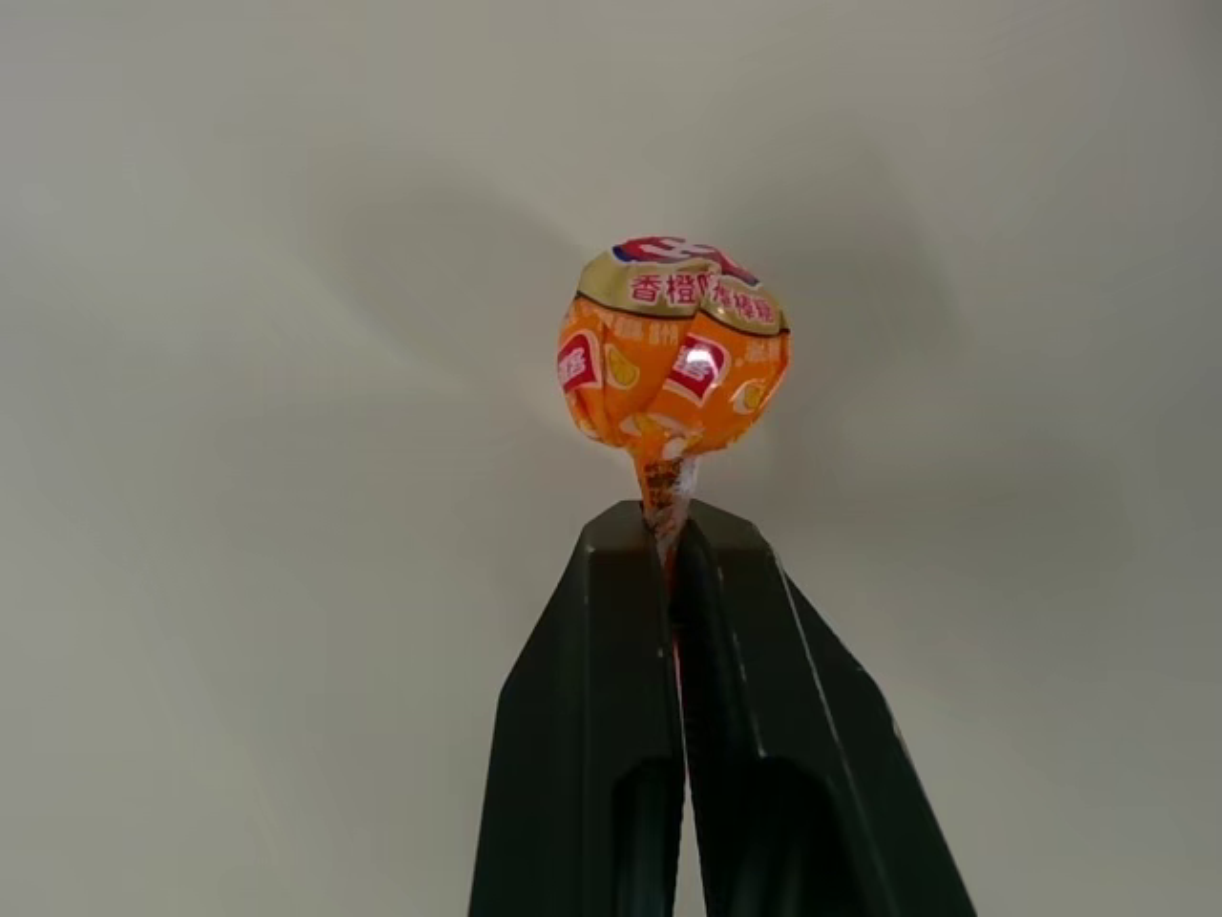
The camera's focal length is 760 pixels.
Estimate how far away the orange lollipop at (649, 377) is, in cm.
9.0
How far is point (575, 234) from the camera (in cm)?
11.5
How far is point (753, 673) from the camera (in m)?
0.064
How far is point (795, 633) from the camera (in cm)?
6.9
